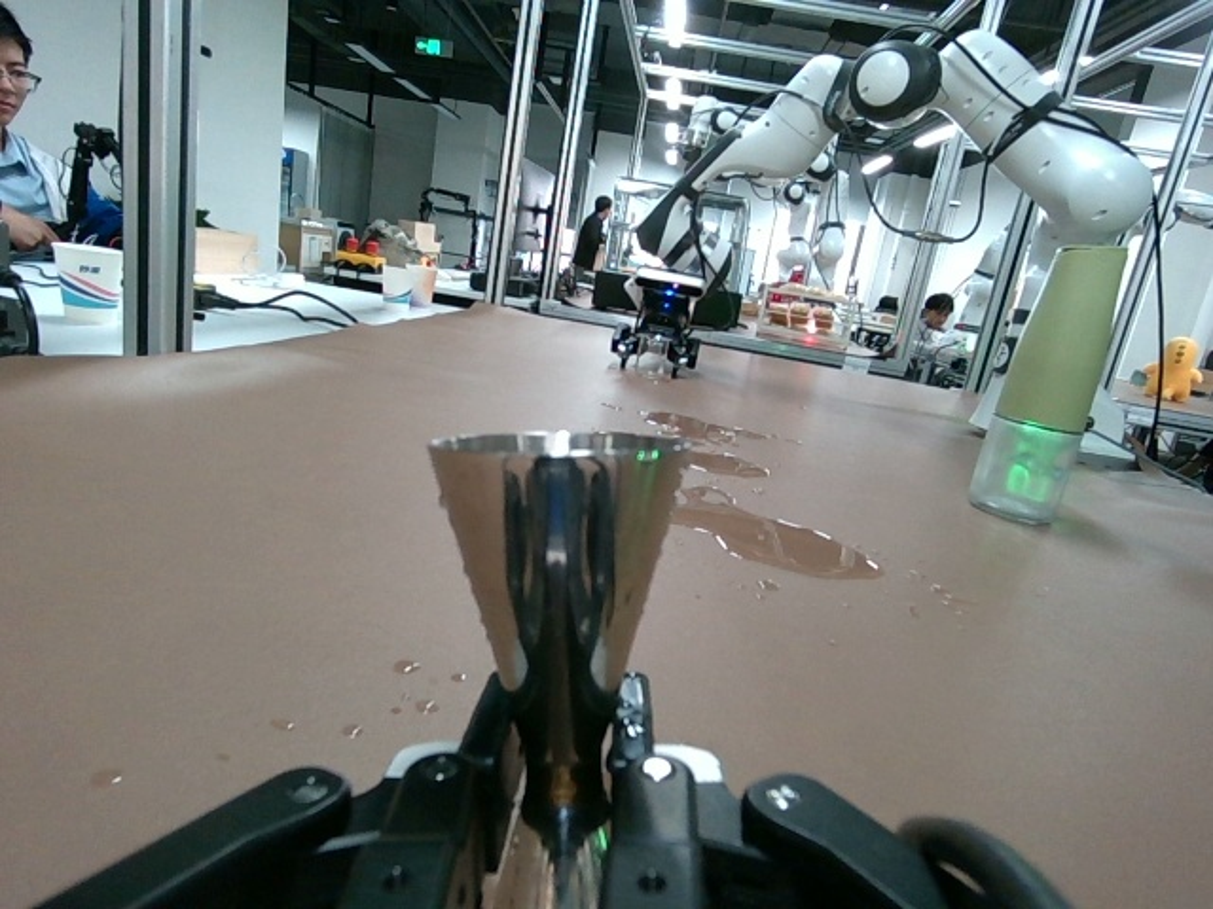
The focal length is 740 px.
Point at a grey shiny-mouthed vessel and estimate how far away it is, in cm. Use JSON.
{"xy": [558, 516], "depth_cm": 10.8}
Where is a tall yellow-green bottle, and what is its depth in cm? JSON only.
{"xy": [1030, 449], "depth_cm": 62.5}
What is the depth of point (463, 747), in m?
0.130
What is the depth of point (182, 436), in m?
0.479
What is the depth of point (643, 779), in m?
0.116
